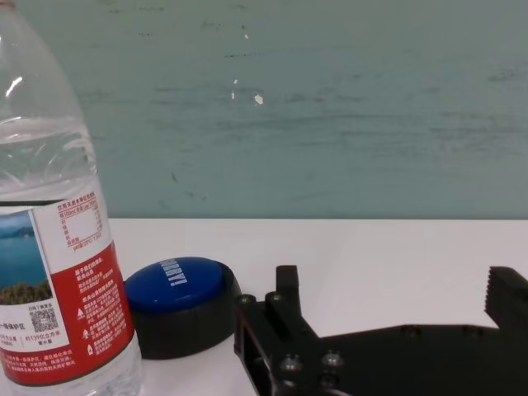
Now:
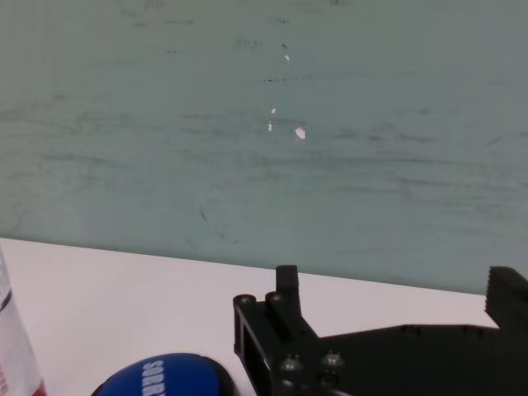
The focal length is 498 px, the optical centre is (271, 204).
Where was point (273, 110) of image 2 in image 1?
[235, 81]
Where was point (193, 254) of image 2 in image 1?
[164, 214]
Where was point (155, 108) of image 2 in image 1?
[128, 84]
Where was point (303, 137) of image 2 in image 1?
[261, 102]
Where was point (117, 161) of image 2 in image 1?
[91, 134]
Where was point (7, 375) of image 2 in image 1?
[98, 222]
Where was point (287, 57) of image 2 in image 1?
[246, 36]
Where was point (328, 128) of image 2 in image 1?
[281, 94]
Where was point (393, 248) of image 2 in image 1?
[336, 190]
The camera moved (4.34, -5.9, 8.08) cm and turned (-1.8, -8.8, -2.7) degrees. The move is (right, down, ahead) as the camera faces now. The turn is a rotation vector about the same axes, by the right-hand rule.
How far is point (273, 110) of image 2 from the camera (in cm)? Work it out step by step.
In image 1: (235, 81)
Lens distortion: small
Without the rotation = (235, 81) rotated by (1.8, 8.8, 2.7) degrees = (318, 64)
Parallax in y = 64 - 110 = -46 px
Pixels from centre = 64 - 204 = -140 px
Depth = (focal length × move down - pixels from centre × move ahead) / parallax = (498 × (-5.9) - (-140) × 8.08) / (-46) = (-2938.2 - (-1131.2)) / (-46) = -1807 / (-46) = 39.3 cm
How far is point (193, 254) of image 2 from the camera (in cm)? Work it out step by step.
In image 1: (164, 214)
Lens distortion: small
Without the rotation = (164, 214) rotated by (1.8, 8.8, 2.7) degrees = (242, 195)
Parallax in y = 195 - 254 = -59 px
Pixels from centre = 195 - 204 = -9 px
Depth = (focal length × move down - pixels from centre × move ahead) / parallax = (498 × (-5.9) - (-9) × 8.08) / (-59) = (-2938.2 - (-72.72)) / (-59) = -2865.48 / (-59) = 48.6 cm
